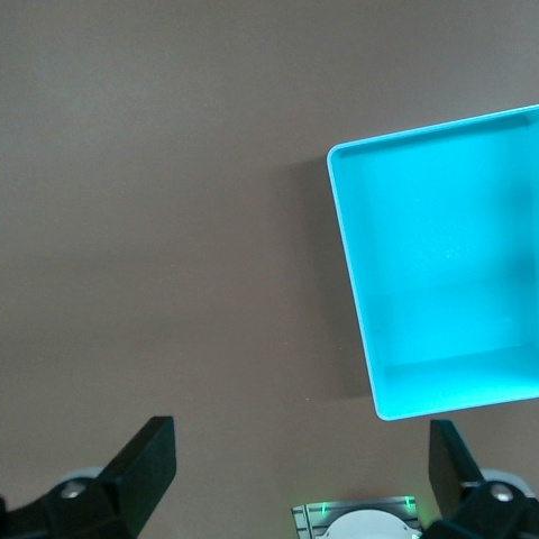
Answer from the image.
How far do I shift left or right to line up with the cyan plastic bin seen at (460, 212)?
Right 16.8 centimeters.
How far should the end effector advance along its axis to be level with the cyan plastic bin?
37.8 centimeters.
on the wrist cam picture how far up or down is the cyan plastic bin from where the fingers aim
Up 8.8 centimeters.
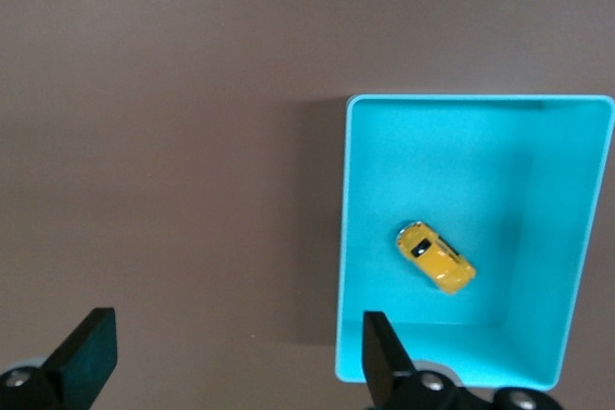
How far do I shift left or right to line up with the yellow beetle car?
Right 19.1 centimeters.
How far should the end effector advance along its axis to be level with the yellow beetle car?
32.0 centimeters.
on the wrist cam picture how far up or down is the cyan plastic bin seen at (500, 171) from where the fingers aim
Up 1.6 centimeters.
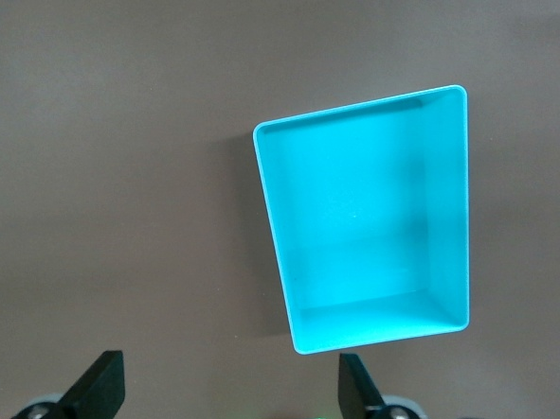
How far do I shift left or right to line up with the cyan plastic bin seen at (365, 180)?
Right 16.9 centimeters.
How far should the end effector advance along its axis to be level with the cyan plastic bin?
38.0 centimeters.
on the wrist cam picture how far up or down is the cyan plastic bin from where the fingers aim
Up 8.7 centimeters.
